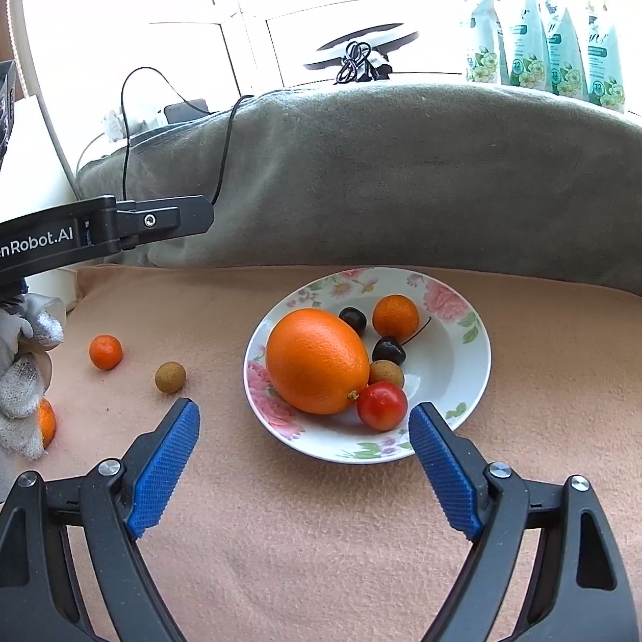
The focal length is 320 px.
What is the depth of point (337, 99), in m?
0.207
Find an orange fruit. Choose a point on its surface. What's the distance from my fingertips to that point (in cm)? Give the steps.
Where the fingertips would meet: pixel (304, 407), depth ≈ 12.9 cm
Orange fruit: pixel (317, 363), depth ≈ 18.3 cm
Ahead = object depth - fingertip depth = 18.3 - 12.9 = 5.4 cm
Right of the fingertips ≈ 0.8 cm
Down from the fingertips ≈ -1.2 cm
Total distance = sqrt(ahead^2 + right^2 + down^2) = sqrt(5.4^2 + 0.8^2 + (-1.2)^2) = 5.6 cm
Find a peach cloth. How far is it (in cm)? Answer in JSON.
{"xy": [275, 555], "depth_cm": 14.8}
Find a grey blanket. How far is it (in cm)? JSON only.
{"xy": [476, 177], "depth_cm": 20.5}
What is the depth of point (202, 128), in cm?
26.9
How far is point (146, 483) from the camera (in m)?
0.067
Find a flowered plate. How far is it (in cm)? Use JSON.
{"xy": [447, 361], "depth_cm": 21.0}
